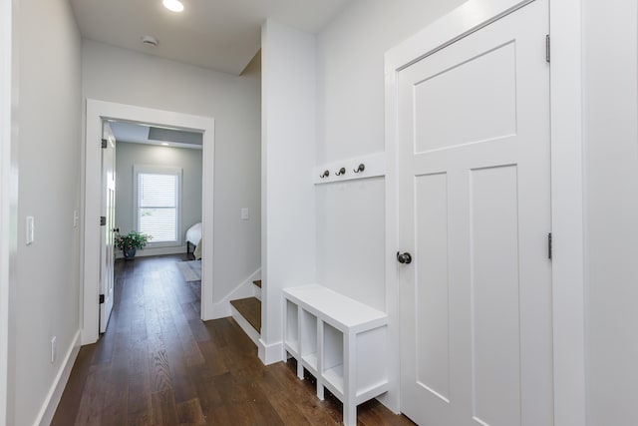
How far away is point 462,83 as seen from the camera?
51.9 inches

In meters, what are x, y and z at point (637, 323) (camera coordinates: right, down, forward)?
(0.94, 0.33, 0.87)

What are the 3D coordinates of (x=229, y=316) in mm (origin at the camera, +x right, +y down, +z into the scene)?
(-933, 1084, 3088)

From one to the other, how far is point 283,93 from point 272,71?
17 centimetres

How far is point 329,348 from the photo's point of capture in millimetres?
1850

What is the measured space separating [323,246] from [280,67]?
1.41 metres

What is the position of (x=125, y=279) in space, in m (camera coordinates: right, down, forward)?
(-2.95, 1.02, 4.50)

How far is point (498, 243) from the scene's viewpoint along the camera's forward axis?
1194 mm

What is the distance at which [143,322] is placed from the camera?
2883mm

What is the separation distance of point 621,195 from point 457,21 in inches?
37.5

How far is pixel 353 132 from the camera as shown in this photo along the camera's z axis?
77.6 inches

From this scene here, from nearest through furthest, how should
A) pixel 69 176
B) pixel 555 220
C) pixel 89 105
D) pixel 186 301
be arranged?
pixel 555 220 → pixel 69 176 → pixel 89 105 → pixel 186 301

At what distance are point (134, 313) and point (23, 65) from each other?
2623 millimetres

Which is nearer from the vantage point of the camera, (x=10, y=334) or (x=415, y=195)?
(x=10, y=334)

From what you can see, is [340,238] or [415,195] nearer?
[415,195]

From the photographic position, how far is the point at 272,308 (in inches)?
87.7

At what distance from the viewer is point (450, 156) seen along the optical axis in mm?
1363

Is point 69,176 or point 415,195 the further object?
point 69,176

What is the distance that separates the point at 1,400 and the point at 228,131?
103 inches

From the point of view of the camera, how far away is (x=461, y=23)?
1.30 metres

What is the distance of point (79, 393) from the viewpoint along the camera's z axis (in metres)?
1.81

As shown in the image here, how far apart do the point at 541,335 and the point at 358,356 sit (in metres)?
0.84

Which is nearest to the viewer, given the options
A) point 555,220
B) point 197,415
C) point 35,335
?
point 555,220
